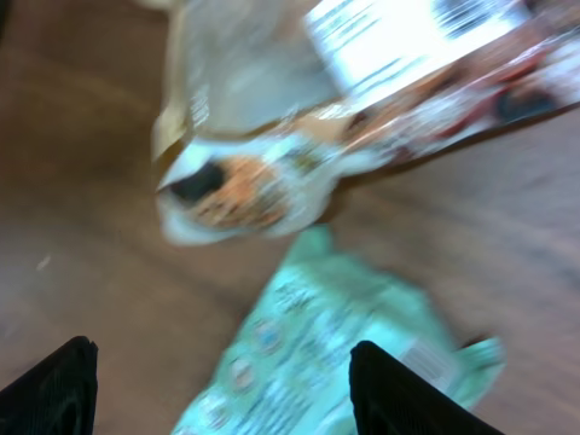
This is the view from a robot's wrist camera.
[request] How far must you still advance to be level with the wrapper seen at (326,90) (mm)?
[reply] 62 mm
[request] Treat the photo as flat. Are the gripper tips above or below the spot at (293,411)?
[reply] above
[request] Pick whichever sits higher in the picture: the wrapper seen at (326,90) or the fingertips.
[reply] the wrapper seen at (326,90)
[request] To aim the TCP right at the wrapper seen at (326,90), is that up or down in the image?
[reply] up
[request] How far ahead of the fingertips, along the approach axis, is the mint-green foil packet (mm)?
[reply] 40 mm
